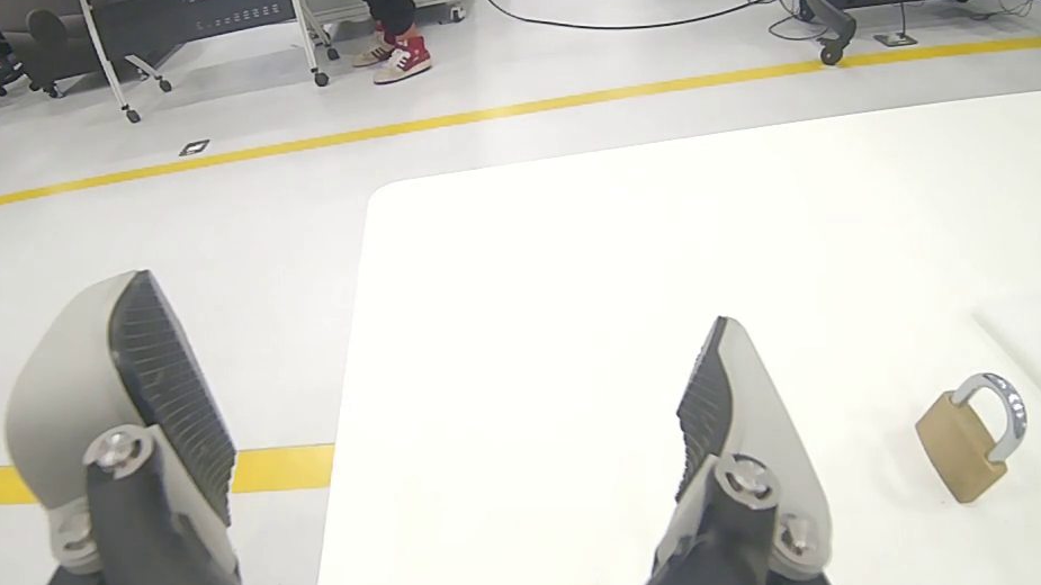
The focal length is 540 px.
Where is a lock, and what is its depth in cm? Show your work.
Pixel: (971, 439)
Endpoints: (952, 391), (1004, 475)
Apparent span = sqrt((1004 - 952)^2 + (475 - 391)^2) = 99 px
Physical span ≈ 4.3 cm
Distance = focal length * physical span / apparent span = 540 * 4.3 / 99 = 23.5 cm
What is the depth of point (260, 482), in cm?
118.4
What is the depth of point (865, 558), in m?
0.240
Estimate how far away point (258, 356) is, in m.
1.441
